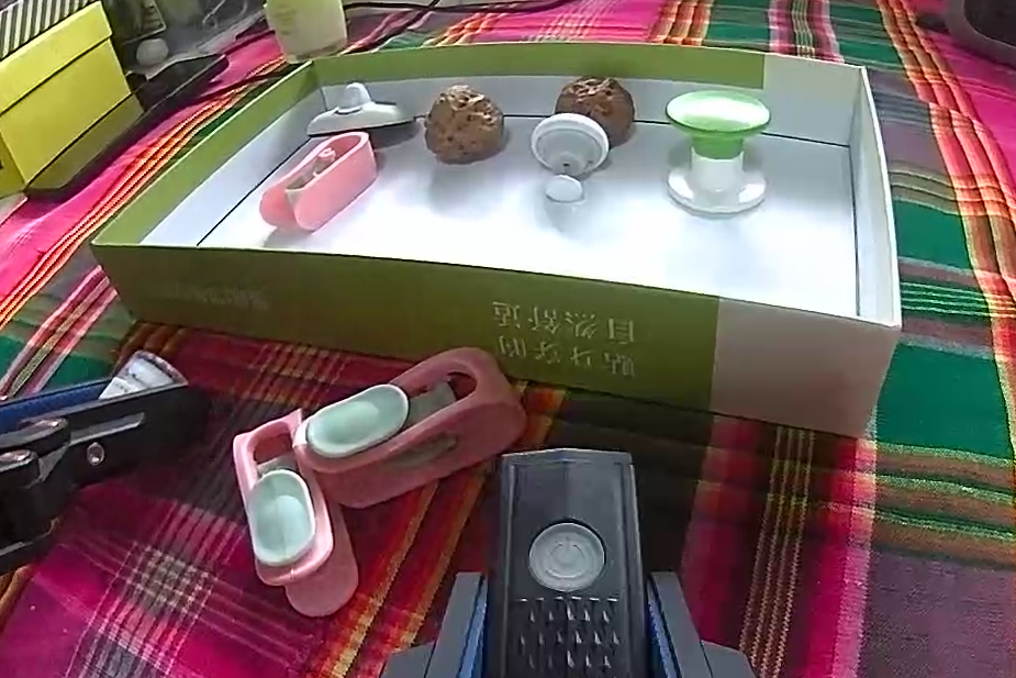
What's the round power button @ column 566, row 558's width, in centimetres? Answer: Close to 1.3 centimetres.
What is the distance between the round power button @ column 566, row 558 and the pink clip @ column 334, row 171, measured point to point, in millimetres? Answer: Around 180 millimetres, point to point.
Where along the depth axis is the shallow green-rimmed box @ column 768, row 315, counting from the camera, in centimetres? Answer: It's roughly 12.8 centimetres from the lens.
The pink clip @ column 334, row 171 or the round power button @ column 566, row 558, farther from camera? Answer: The pink clip is more distant.
